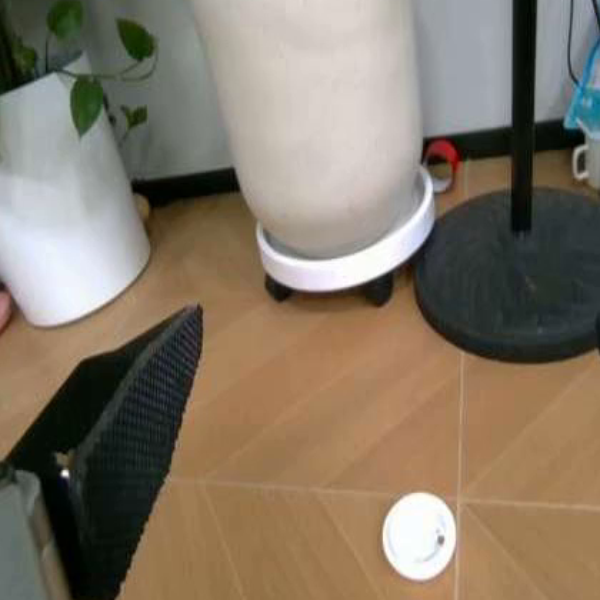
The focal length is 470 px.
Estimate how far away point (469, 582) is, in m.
0.56
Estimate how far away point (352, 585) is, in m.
0.59
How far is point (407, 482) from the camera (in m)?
0.67
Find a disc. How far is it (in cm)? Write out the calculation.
Pixel: (420, 536)
Edges: (382, 537), (456, 537)
Size in the image = 456 - 382 = 74 px
Actual size ~ 9.6 cm
Depth = focal length * actual size / size in the image = 470 * 9.6 / 74 = 61.0 cm
